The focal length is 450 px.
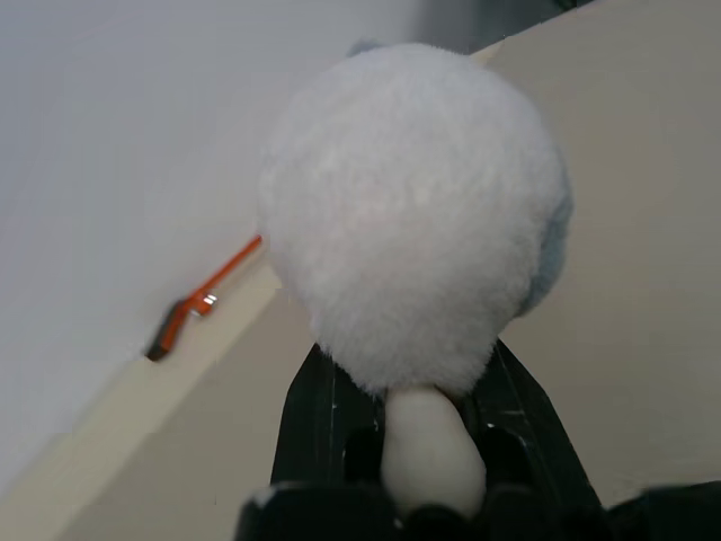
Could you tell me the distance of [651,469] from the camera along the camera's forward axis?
14.3 centimetres

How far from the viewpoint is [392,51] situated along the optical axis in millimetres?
76

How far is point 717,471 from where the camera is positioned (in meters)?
0.133

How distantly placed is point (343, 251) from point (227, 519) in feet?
0.803

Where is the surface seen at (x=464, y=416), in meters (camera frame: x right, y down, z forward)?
(0.016, 0.021, 0.066)

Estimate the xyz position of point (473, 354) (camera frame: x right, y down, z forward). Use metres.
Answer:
(0.017, 0.012, 0.065)

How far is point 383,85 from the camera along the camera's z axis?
7.1cm

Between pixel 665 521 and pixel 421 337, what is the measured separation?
3.5 cm

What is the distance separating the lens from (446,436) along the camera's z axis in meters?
0.059

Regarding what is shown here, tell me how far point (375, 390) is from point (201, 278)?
0.535 metres

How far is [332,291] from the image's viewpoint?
0.210ft

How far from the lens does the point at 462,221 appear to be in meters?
0.061

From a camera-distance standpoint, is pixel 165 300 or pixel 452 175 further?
pixel 165 300

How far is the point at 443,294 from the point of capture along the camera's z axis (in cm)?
6.1

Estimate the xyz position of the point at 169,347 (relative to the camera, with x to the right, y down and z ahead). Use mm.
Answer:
(-214, 85, 497)

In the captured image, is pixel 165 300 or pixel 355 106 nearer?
pixel 355 106

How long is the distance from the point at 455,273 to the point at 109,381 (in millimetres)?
583

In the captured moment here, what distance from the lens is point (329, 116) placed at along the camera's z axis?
0.233ft

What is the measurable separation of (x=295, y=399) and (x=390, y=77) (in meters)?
0.053

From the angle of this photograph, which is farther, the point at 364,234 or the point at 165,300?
the point at 165,300

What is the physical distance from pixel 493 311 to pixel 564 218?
2.1cm
